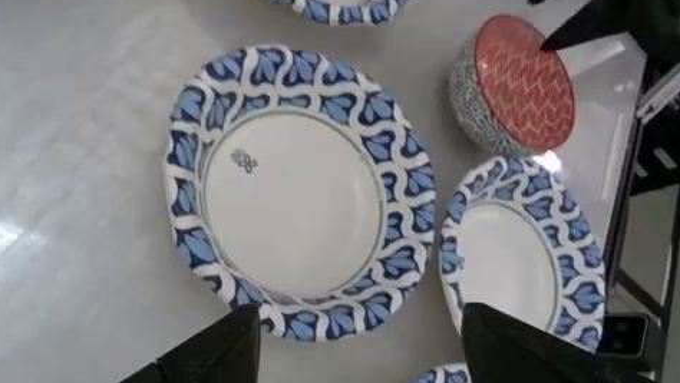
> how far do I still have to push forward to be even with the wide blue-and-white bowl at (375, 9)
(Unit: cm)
28.0
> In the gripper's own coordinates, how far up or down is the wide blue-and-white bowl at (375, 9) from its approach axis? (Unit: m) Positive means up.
0.102
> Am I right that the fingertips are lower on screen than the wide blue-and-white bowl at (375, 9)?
yes
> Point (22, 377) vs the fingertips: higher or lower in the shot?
lower
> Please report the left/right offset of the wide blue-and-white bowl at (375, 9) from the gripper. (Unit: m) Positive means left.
-0.029
